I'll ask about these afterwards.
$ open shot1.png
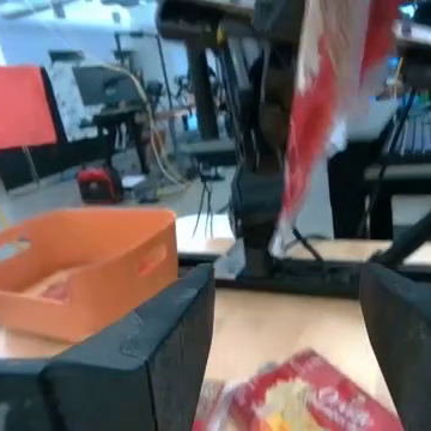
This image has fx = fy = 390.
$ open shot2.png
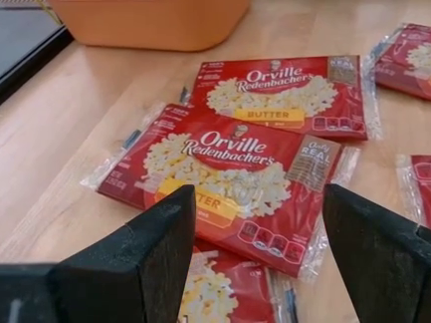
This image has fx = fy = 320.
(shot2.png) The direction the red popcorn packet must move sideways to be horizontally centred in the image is left.
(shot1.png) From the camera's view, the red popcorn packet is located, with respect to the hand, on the right.
